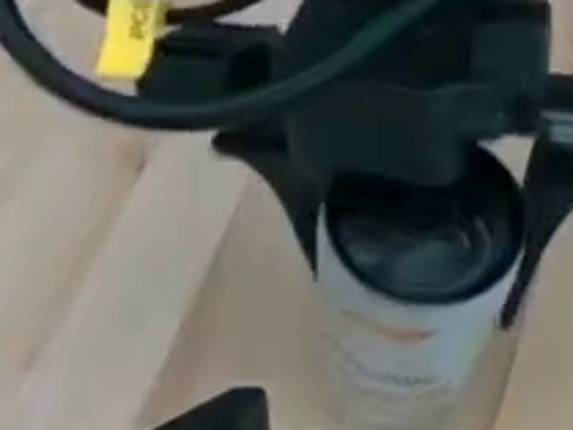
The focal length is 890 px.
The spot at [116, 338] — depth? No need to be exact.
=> 15 in
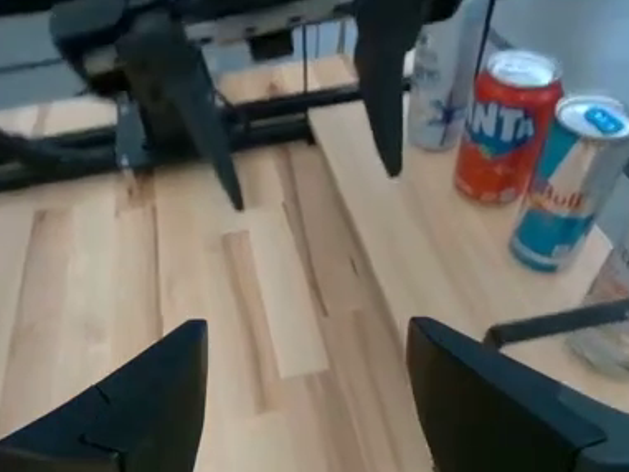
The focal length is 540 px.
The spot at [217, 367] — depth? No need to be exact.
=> 17 in
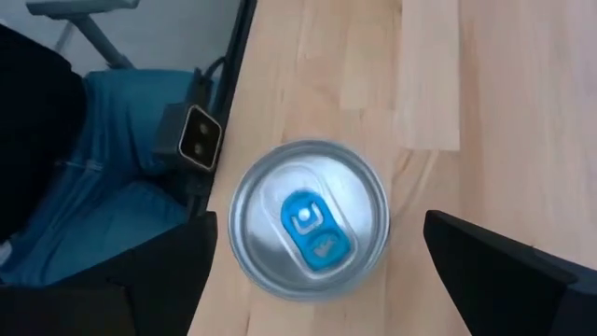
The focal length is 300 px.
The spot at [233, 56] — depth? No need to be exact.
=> 12 in
